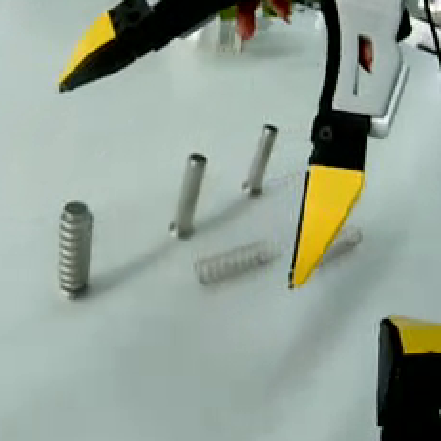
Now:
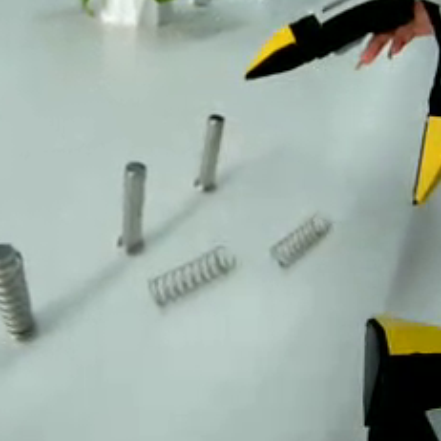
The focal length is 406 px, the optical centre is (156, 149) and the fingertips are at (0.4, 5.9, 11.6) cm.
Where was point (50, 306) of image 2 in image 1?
[103, 273]
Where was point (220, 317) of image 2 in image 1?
[256, 304]
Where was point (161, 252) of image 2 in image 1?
[209, 240]
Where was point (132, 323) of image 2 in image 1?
[176, 298]
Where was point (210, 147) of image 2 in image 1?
[262, 154]
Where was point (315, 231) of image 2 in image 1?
[348, 242]
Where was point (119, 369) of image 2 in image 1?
[160, 334]
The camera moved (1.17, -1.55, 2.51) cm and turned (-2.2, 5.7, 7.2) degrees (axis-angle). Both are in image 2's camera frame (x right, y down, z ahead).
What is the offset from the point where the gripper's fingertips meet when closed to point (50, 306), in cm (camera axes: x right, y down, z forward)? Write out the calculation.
In image 1: (103, 273)
Lens distortion: too large to triangulate
Depth: about 19.5 cm
Right of the camera: about -5.5 cm
Down from the camera: about 8.2 cm
Offset = (right, down, depth) - fingertips = (-5.5, 8.2, 19.5) - (0.4, 5.9, 11.6) = (-5.9, 2.3, 7.9) cm
Between the fingers? no
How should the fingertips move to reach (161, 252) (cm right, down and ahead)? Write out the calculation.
In image 1: (209, 240)
Lens distortion: small
Corrected for the turn = (209, 240) rotated by (2.2, -5.7, -7.2) degrees = (178, 218)
Disparity in y = 218 - 252 = -34 px
Pixels from centre = 218 - 149 = 69 px
Depth = (focal length * move down - pixels from centre * move ahead) / disparity = (406 * (-1.55) - 69 * 2.51) / (-34) = (-629.3 - 173.19) / (-34) = -802.49 / (-34) = 23.6 cm
Right of the camera = (x - centre x) * depth / focal length = (161 - 156) * 23.6 / 406 = 0.3 cm
Down from the camera = (y - centre y) * depth / focal length = (252 - 149) * 23.6 / 406 = 6.0 cm
Offset = (right, down, depth) - fingertips = (0.3, 6.0, 23.6) - (0.4, 5.9, 11.6) = (-0.1, 0.1, 12.0) cm
Between the fingers? no
